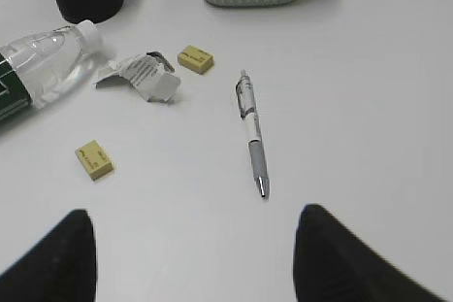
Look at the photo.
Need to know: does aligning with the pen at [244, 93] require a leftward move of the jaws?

No.

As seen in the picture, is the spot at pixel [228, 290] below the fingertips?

Yes.

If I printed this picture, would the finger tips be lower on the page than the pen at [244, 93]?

Yes.

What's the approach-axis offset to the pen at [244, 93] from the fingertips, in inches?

13 in.

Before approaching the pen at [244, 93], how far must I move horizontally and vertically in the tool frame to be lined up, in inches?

Right 2 in; down 3 in.

